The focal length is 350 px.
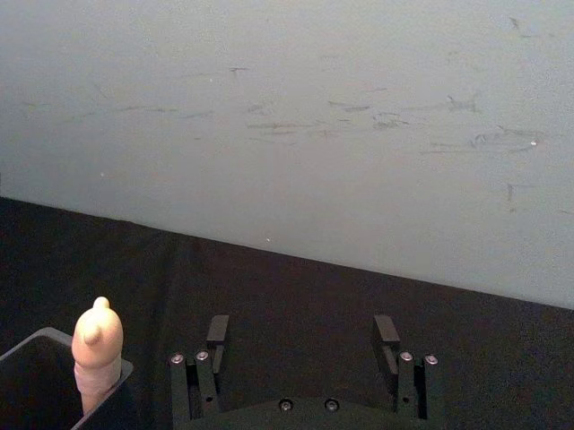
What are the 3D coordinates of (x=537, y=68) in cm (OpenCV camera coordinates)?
(19.1, -11.1, 26.4)

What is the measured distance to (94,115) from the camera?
0.494 m

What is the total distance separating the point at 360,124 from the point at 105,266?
351 mm

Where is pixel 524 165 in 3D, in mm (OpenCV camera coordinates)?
(202, -42, 296)

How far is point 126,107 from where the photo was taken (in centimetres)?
46.2

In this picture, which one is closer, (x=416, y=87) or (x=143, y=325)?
(x=416, y=87)

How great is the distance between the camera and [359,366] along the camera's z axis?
0.285 meters

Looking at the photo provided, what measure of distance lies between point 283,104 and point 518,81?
8.10 inches

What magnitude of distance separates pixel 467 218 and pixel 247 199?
0.245 meters

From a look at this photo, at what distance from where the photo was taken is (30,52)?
0.493 metres

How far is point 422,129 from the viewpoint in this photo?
1.042ft

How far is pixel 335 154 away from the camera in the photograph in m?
0.365

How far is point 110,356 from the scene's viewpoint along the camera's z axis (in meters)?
0.128

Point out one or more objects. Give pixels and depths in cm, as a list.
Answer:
- spoon handle (97, 352): 12.3 cm

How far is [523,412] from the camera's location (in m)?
0.243

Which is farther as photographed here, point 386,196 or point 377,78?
point 386,196

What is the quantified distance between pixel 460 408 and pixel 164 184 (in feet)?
1.387

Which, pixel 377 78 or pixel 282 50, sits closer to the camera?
pixel 377 78
